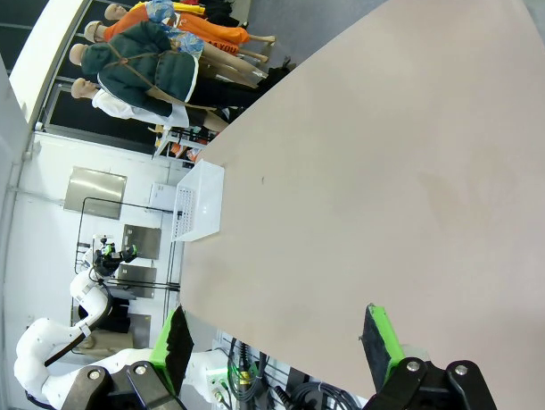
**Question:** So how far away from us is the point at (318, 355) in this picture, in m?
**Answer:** I'd say 0.45 metres.

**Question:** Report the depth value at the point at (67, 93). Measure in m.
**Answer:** Roughly 3.76 metres from the viewpoint.

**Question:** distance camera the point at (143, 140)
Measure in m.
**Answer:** About 4.26 metres from the camera.

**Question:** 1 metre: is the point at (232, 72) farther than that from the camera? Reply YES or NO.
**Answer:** YES

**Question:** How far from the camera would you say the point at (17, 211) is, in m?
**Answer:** It's roughly 3.18 metres from the lens.

